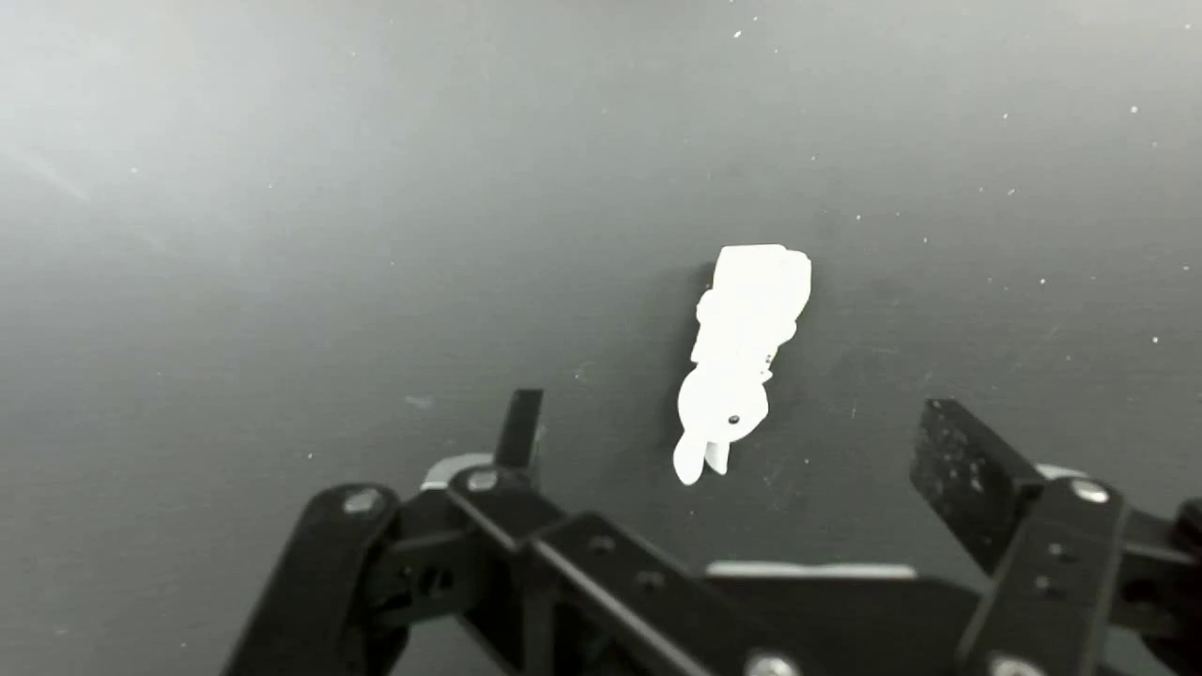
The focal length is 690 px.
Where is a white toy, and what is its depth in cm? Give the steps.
Location: (753, 303)
Edge pixels: (687, 483), (773, 245)
Apparent size = √((773 − 687)² + (483 − 245)²) = 253 px
Actual size ≈ 10.2 cm
Depth = focal length × actual size / apparent size = 690 × 10.2 / 253 = 27.8 cm
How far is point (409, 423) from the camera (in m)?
0.294
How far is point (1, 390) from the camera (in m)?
0.288
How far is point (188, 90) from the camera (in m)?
0.263
